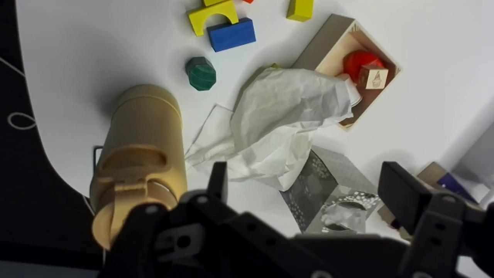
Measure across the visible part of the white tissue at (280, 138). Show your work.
Physical size ≈ 15.5 cm
Endpoints: (238, 102), (306, 160)
Size in the image = sqrt((306 - 238)^2 + (160 - 102)^2) = 89 px
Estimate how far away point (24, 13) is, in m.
0.349
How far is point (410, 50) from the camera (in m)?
0.510
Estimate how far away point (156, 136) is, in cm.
29.8
